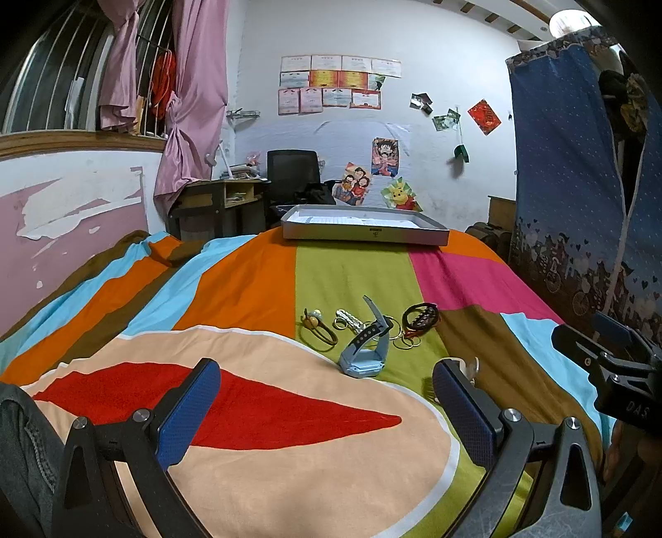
Estimate the real-world distance between the point at <285, 133> and the point at <192, 94>. Roughly is fine. 108 cm
I need to know: is the point at <374, 90> over 90 cm from the camera? (yes/no) yes
Give me the direct distance from the point at <431, 164> to the point at <211, 385>. Roughly is fine. 258 cm
closer to camera: the point at <414, 471> or the point at <211, 385>? the point at <211, 385>
From this vantage point, how far off is the point at <431, 164>? Roughly is fine. 210 cm
What depth would a depth sensor at the camera report for the point at <303, 258>? Roughly is fine. 47 cm
